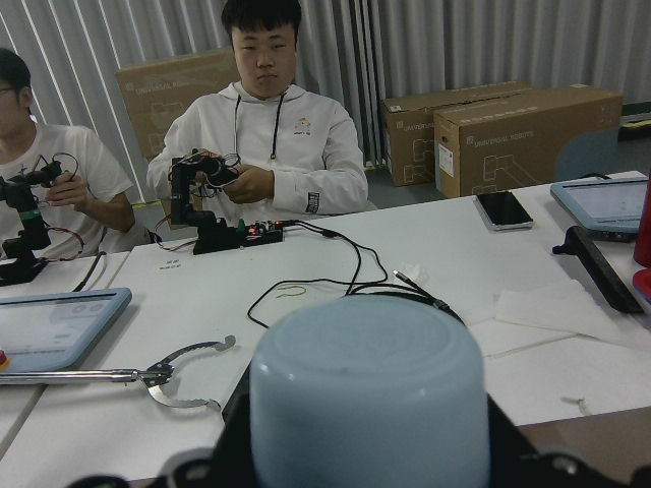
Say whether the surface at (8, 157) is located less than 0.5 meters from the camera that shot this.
No.

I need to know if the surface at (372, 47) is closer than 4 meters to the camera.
Yes.

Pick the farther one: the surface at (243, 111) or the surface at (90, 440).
The surface at (243, 111).

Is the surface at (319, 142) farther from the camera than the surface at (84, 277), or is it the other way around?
The surface at (319, 142).

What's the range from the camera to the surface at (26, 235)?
1.0 meters.

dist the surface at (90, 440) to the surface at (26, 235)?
0.6 meters.

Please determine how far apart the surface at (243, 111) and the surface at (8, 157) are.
0.7 meters.

